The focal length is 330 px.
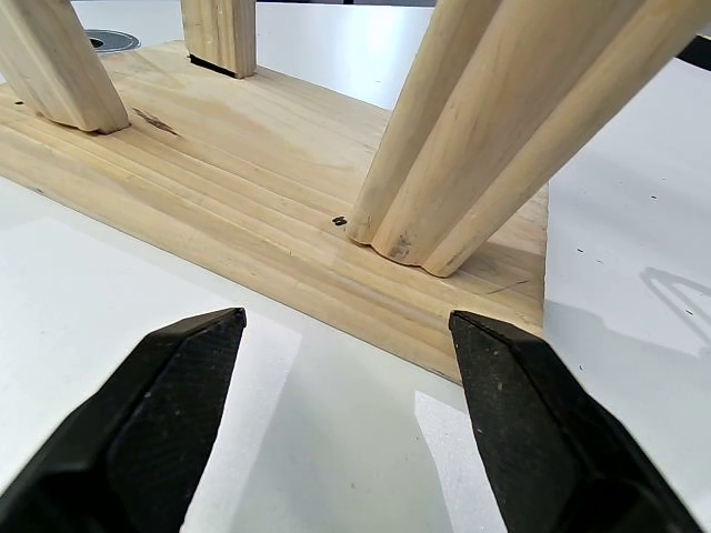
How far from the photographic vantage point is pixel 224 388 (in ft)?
0.285

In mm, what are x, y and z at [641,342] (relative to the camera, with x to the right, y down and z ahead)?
(123, 22, 145)

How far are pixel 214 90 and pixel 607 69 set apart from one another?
0.624ft

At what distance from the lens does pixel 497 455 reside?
0.071 m

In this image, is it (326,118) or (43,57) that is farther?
(326,118)

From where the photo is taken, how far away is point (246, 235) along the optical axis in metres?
0.121

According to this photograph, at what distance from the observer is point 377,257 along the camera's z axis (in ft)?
0.401

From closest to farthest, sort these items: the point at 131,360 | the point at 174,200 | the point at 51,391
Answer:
the point at 131,360 → the point at 51,391 → the point at 174,200

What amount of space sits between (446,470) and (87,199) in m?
0.171

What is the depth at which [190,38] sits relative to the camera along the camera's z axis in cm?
21.3

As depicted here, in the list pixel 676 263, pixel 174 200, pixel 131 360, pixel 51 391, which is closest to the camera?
pixel 131 360

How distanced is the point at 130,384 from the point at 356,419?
66 mm

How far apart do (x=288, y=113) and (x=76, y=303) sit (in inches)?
5.53

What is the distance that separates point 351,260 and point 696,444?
13.9 centimetres

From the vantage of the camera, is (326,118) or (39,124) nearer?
(39,124)

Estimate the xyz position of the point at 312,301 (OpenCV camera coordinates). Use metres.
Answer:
(-0.017, 0.004, 0.130)

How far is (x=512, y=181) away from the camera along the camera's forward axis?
9.9 centimetres

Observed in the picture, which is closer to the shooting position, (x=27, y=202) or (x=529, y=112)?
(x=529, y=112)

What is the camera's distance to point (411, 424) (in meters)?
0.109

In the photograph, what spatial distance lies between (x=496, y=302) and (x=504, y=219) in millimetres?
29

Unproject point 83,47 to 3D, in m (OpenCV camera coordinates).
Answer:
(-0.104, -0.094, 0.127)

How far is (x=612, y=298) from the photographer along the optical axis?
0.160m

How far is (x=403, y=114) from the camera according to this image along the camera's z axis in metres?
0.097
